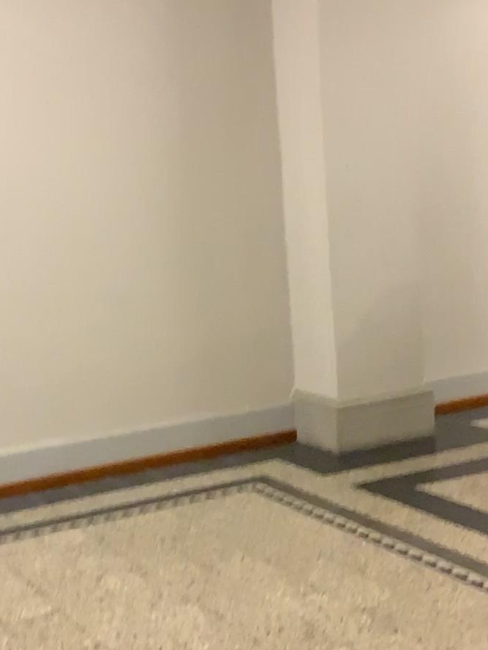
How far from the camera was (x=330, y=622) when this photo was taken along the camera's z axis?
11.9 feet

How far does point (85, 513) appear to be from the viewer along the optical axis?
16.1 feet

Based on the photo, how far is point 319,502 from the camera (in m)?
4.87

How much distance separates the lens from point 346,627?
3.57 m
